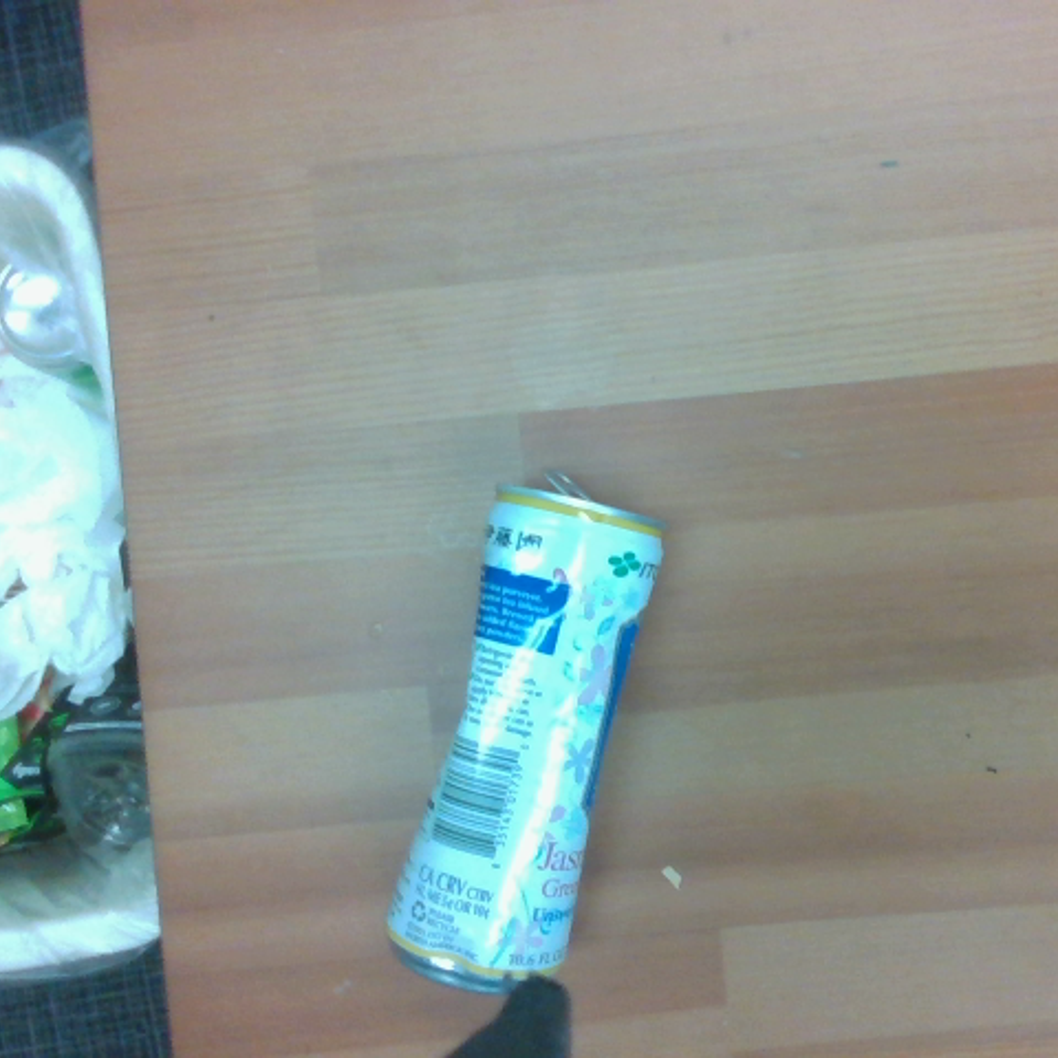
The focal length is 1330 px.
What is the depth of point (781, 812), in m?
0.416
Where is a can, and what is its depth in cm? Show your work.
Location: (530, 752)
Edges: (464, 986), (587, 494)
Span in pixels = sqrt((587 - 464)^2 + (986 - 494)^2) = 507 px
True span: about 14.1 cm
Depth = focal length * true span / span in pixels = 1330 * 14.1 / 507 = 37.0 cm
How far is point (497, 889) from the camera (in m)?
0.377
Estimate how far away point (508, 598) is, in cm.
38.4
